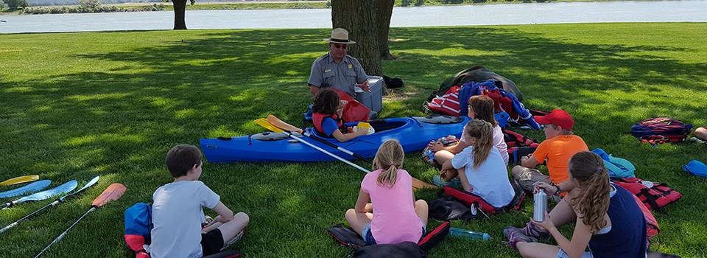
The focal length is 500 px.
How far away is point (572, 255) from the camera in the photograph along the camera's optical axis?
313 centimetres

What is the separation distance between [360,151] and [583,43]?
15.1m

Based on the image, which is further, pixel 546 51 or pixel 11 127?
pixel 546 51

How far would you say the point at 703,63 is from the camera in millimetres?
12359

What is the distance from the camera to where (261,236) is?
3760 mm

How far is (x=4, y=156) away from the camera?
5672 mm

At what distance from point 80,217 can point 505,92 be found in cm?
529

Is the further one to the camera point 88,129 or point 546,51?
point 546,51

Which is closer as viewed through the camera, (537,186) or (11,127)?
(537,186)

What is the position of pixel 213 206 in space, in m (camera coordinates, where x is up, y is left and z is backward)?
(-0.52, 0.94, -3.35)

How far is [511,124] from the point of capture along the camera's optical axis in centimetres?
678

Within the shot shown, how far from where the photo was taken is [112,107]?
802 centimetres

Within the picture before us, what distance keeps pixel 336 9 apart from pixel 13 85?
6.94 m

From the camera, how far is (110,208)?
4242 millimetres

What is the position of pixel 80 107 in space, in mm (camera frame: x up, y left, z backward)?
(355, 4455, -8102)

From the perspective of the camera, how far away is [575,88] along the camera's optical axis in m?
9.32

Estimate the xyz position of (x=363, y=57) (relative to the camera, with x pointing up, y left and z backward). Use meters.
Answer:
(1.23, -0.17, -8.49)

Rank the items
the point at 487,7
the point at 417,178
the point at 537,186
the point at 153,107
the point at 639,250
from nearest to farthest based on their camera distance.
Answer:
the point at 639,250, the point at 537,186, the point at 417,178, the point at 153,107, the point at 487,7

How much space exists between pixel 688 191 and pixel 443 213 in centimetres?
234

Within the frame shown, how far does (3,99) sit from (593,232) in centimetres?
959

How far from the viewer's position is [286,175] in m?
5.00

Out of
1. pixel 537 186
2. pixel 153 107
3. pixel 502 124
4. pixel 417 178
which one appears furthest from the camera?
pixel 153 107

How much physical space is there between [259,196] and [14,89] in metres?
7.88
